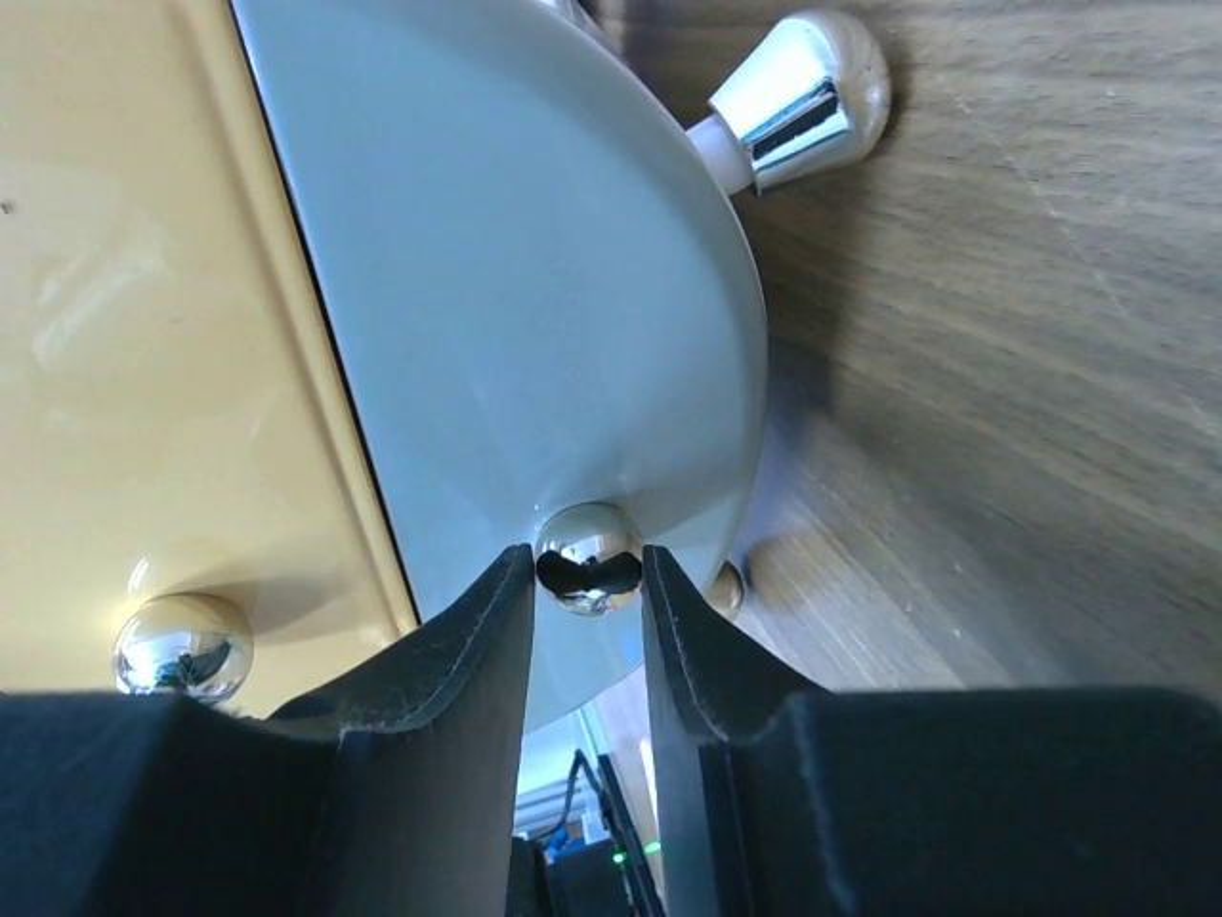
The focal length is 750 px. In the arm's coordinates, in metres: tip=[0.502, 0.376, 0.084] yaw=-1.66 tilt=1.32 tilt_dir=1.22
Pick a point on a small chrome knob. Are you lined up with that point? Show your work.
Small chrome knob: pixel (188, 644)
Where the gripper would land if lowered vertically: (863, 508)
Gap right in the image ~ -0.004 m
Gap up in the image ~ -0.006 m
Image right, in the arm's axes = (cos(yaw), sin(yaw)) = (cos(-1.66), sin(-1.66)) = (-0.089, -0.996)
Image up, in the arm's axes = (-sin(yaw), cos(yaw)) = (0.996, -0.089)
Move = gap right * image right + gap up * image up = -0.004 * (-0.089, -0.996) + (-0.006) * (0.996, -0.089) = (-0.006, 0.005) m
New position = tip + move = (0.502, 0.376) + (-0.006, 0.005) = (0.496, 0.381) m
Distance to move = sqrt((-0.006)**2 + 0.005**2) = 0.008 m
Lined up (within 0.02 m)? 0.008 < 0.02, so yes
